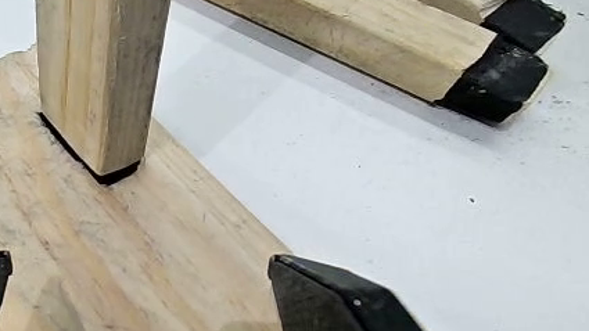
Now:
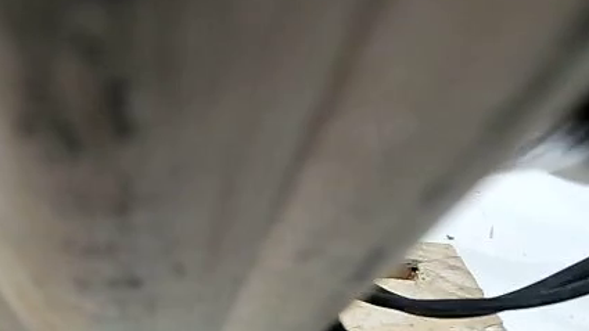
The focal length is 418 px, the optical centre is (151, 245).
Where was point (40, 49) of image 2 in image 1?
out of view
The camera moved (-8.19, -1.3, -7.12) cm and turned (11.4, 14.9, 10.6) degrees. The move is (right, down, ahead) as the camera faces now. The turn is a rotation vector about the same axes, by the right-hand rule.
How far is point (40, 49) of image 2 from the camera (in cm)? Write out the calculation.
In image 1: out of view, so can't triangulate
Depth ~ 2.9 cm
